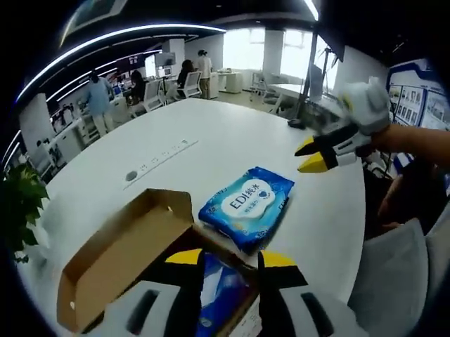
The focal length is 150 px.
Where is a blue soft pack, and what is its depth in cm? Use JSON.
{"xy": [242, 210], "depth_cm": 24.3}
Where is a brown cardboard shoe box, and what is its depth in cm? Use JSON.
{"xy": [153, 227], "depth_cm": 20.1}
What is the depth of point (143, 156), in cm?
42.0
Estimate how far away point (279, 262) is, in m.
0.09
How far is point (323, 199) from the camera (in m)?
0.31
